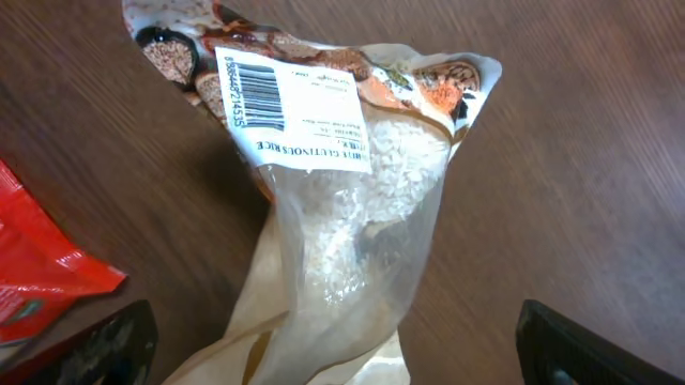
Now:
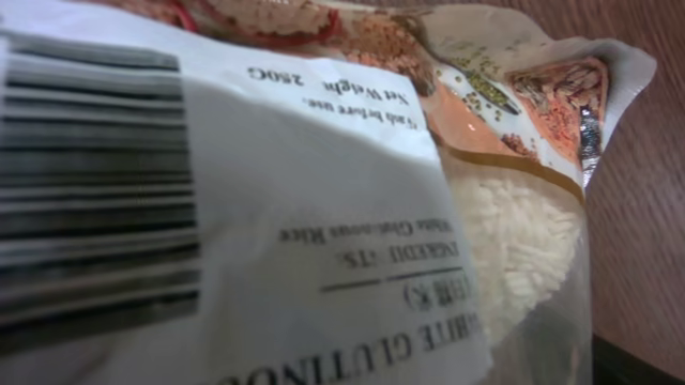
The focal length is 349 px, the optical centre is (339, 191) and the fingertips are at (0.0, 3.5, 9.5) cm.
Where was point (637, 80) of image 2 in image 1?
[493, 74]
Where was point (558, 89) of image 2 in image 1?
[449, 78]
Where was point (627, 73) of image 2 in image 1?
[487, 70]
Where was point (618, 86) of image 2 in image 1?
[484, 76]
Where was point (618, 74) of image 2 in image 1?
[482, 70]
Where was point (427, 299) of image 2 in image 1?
[346, 145]
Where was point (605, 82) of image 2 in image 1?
[476, 75]
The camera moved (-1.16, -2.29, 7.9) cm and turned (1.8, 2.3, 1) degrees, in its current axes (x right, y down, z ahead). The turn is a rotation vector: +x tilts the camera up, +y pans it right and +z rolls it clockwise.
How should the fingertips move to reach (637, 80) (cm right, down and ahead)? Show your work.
Same point in image 1: (493, 74)
Lens distortion: small
With the camera's turn undone = (493, 74) rotated by (-1.8, -2.3, -1) degrees = (473, 85)
Shift in x = 473 - 637 = -164 px
Pixels from centre = 473 - 339 = 134 px
Depth = (focal length * move right - pixels from centre * move ahead) / shift = (349 * (-1.16) - 134 * 7.9) / (-164) = (-404.84 - 1058.6) / (-164) = -1463.44 / (-164) = 8.9 cm
Right of the camera = (x - centre x) * depth / focal length = (637 - 339) * 8.9 / 349 = 7.6 cm
Down from the camera = (y - centre y) * depth / focal length = (80 - 191) * 8.9 / 349 = -2.8 cm
From the fingertips = (right, down, depth) - fingertips = (7.6, -2.8, 8.9) - (0.0, 3.5, 9.5) = (7.6, -6.3, -0.6) cm
Would the fingertips close on that exact spot? no
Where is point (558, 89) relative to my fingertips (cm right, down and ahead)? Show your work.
Same point in image 1: (449, 78)
Lens distortion: small
With the camera's turn undone = (449, 78) rotated by (-1.8, -2.3, -1) degrees = (431, 89)
Shift in x = 431 - 558 = -127 px
Pixels from centre = 431 - 339 = 92 px
Depth = (focal length * move right - pixels from centre * move ahead) / shift = (349 * (-1.16) - 92 * 7.9) / (-127) = (-404.84 - 726.8) / (-127) = -1131.64 / (-127) = 8.9 cm
Right of the camera = (x - centre x) * depth / focal length = (558 - 339) * 8.9 / 349 = 5.6 cm
Down from the camera = (y - centre y) * depth / focal length = (89 - 191) * 8.9 / 349 = -2.6 cm
From the fingertips = (right, down, depth) - fingertips = (5.6, -2.6, 8.9) - (0.0, 3.5, 9.5) = (5.6, -6.1, -0.6) cm
Would the fingertips close on that exact spot? no
